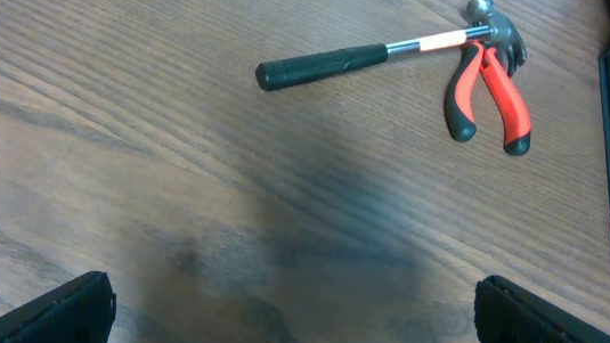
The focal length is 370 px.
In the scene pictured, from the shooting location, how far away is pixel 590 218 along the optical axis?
22.2 cm

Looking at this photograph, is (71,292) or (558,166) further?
(558,166)

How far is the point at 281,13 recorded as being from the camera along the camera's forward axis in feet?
0.809

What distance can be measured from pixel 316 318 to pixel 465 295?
77 millimetres

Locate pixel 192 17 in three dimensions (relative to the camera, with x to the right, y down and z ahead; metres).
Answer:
(-0.072, -0.098, 0.231)

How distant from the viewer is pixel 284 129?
0.685 feet

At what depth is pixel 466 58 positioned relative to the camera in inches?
9.82

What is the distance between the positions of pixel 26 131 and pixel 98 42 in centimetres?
6.6

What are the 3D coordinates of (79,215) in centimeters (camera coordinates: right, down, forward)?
(-10.5, 2.1, 16.9)

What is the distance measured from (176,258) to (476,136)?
0.188 meters

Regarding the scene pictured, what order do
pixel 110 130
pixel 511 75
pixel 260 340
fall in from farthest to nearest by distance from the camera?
pixel 511 75 → pixel 110 130 → pixel 260 340

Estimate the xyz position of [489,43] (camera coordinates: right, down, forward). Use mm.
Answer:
(125, -87, 251)

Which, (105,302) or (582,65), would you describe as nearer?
(105,302)

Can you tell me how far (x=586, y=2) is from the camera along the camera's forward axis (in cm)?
31.9

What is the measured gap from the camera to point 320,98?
0.222 m

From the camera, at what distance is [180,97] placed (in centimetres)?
20.5

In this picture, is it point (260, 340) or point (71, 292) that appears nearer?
point (71, 292)

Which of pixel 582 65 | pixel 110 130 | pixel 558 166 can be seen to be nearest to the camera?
pixel 110 130

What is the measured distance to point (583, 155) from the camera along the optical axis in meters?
0.242

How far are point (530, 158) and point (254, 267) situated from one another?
0.598ft

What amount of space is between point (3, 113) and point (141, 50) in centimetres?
7.7

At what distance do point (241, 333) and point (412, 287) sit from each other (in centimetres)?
8.5

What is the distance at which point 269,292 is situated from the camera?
0.560 feet
